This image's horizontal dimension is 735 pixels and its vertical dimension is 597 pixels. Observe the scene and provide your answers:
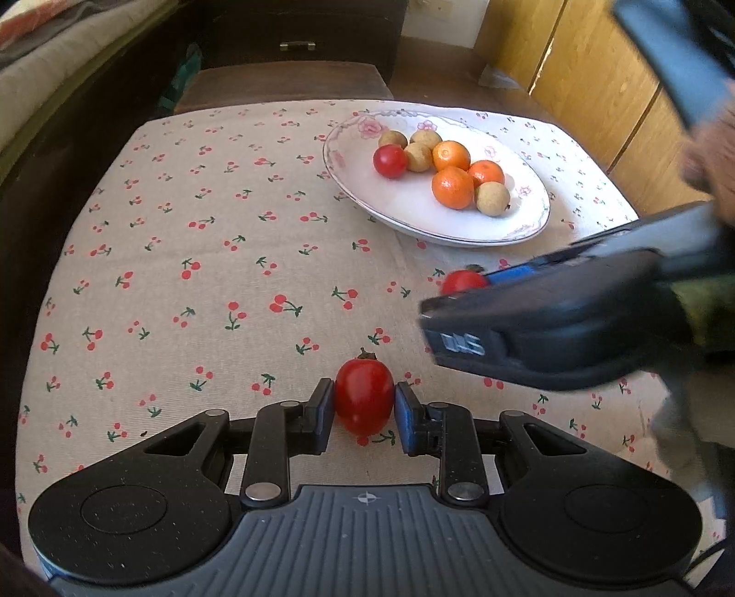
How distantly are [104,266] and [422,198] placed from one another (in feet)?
0.80

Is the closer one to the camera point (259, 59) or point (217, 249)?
point (217, 249)

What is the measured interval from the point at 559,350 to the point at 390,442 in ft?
0.37

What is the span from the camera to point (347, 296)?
0.675 ft

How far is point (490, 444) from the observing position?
9.2 centimetres

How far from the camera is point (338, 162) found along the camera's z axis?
0.24 metres

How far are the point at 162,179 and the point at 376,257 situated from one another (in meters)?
0.20

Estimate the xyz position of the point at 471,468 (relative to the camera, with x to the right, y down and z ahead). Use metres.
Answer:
(0.023, 0.035, 0.068)

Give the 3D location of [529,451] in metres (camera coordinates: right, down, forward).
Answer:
(0.039, 0.034, 0.072)

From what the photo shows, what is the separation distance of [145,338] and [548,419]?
0.792ft

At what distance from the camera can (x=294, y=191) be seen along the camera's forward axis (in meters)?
0.25

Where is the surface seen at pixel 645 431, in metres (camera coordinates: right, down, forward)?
(0.205, 0.088, 0.180)

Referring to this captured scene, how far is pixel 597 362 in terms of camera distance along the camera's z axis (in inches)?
2.58

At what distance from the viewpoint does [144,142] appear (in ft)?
0.90

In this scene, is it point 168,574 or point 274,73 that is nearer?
point 168,574

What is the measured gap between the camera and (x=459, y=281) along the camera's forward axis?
185 millimetres

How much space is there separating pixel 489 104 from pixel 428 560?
1.32 meters

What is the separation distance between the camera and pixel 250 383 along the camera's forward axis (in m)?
0.17

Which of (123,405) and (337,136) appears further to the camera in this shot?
(337,136)

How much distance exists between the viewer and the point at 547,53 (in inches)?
28.56

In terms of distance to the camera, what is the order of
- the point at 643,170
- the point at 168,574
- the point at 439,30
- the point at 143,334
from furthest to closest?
1. the point at 439,30
2. the point at 643,170
3. the point at 143,334
4. the point at 168,574

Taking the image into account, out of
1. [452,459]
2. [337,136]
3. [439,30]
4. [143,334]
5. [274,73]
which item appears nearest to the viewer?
[452,459]

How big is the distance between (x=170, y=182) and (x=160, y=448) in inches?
9.74
